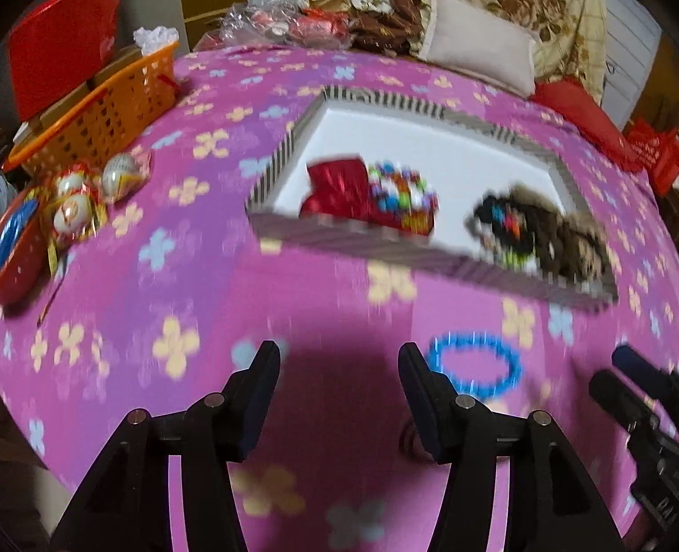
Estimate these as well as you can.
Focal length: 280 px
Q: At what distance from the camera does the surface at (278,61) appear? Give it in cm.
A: About 45.7 cm
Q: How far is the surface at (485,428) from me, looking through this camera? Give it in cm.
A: About 6.1 cm
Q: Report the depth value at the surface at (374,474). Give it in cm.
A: About 12.8 cm
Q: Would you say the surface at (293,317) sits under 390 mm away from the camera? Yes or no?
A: Yes
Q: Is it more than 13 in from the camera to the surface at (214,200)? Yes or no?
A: No
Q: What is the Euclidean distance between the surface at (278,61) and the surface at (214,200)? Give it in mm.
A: About 461 mm
